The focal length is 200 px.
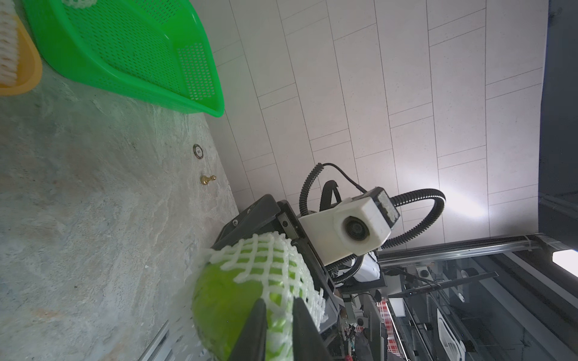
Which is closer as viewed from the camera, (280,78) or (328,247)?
(328,247)

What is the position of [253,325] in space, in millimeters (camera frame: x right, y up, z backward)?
(-10, -47, -74)

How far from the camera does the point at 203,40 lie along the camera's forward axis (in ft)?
1.73

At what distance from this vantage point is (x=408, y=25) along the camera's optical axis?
0.53m

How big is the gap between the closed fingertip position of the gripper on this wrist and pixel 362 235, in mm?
94

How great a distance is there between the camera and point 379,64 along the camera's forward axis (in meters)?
0.57

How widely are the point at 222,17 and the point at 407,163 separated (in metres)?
0.70

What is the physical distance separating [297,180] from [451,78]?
0.51 meters

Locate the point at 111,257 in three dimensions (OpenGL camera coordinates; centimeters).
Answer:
(-25.1, -9.4, -29.8)

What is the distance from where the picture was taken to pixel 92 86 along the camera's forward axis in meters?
0.32

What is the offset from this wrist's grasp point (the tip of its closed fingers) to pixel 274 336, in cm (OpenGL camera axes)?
(-0.3, -1.9, -0.6)

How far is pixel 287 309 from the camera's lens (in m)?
0.11

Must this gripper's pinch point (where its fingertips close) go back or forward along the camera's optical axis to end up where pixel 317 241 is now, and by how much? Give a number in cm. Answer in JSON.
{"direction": "forward", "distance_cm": 10.7}

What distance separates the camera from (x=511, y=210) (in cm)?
62.4

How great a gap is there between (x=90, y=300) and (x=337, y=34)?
740 millimetres

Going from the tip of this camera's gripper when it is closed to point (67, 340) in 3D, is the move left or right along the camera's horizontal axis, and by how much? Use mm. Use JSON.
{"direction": "left", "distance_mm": 250}

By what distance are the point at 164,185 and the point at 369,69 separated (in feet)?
1.99

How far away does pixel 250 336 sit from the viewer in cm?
6.8

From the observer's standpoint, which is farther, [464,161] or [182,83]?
[464,161]

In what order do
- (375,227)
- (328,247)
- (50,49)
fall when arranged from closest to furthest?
(375,227), (328,247), (50,49)

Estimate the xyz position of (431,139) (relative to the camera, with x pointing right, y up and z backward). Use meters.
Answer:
(0.454, 0.141, -0.606)

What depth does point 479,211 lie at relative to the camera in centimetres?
64.3

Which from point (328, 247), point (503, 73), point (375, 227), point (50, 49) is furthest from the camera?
point (503, 73)

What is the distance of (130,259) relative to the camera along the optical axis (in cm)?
32.4

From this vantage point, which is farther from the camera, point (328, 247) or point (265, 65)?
point (265, 65)

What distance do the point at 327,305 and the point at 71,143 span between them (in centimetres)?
38.0

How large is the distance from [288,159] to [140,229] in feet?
1.54
